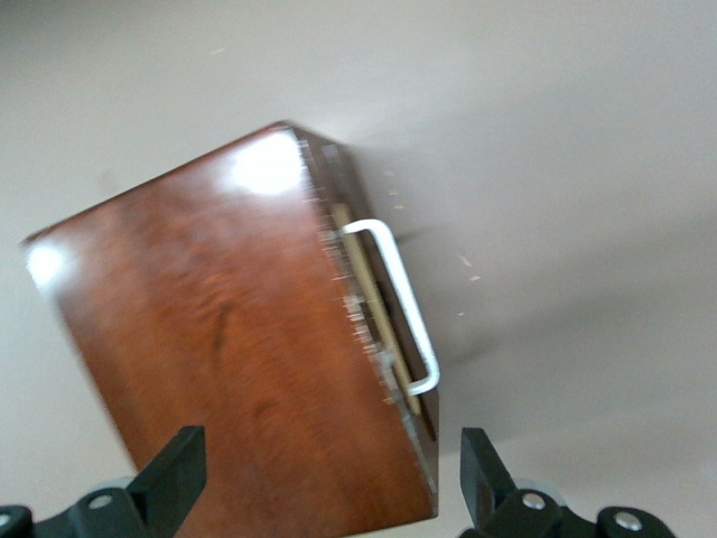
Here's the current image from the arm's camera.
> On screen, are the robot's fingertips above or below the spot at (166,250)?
below
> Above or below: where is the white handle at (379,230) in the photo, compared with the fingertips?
above
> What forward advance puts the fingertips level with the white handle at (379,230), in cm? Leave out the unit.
21.6
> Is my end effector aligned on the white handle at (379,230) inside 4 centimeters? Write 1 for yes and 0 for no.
0
